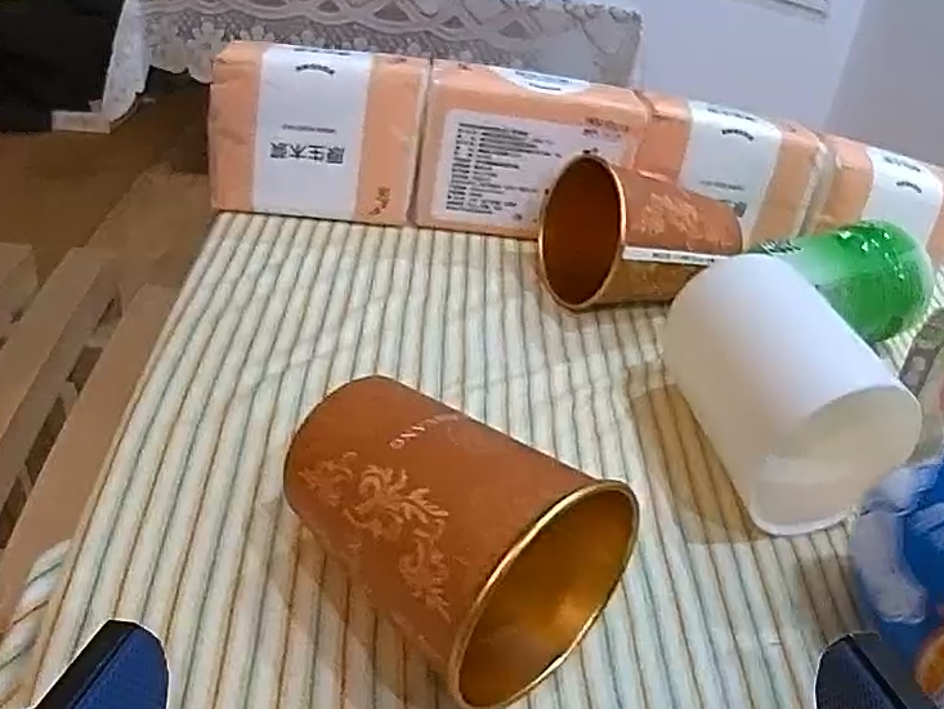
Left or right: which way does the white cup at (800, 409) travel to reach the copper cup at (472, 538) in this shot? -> left
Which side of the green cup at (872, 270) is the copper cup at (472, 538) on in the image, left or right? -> left
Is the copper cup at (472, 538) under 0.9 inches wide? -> No.
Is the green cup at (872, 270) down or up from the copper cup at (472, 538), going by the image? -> up
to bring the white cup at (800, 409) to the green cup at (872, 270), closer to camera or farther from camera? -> farther
